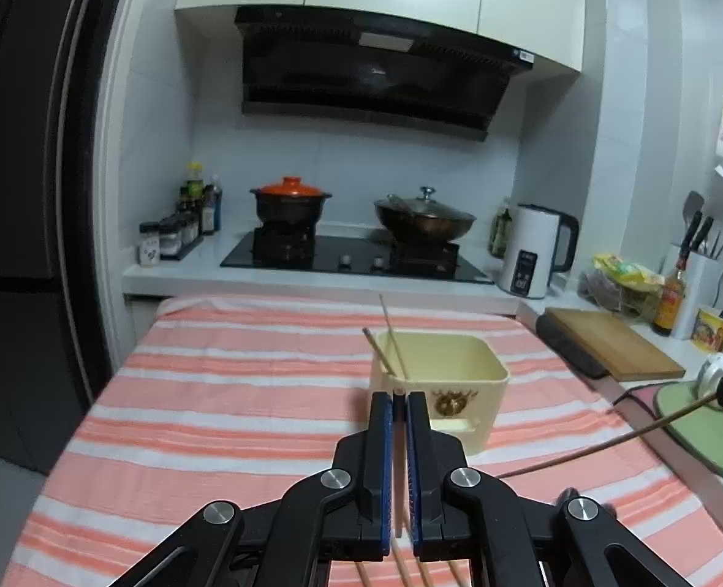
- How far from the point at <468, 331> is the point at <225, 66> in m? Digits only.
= 1.237
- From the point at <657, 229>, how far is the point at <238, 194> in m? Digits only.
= 1.424
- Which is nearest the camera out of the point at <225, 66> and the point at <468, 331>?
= point at <468, 331>
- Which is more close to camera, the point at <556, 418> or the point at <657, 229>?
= point at <556, 418>
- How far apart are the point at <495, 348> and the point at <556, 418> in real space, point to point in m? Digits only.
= 0.249
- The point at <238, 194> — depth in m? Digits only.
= 1.330
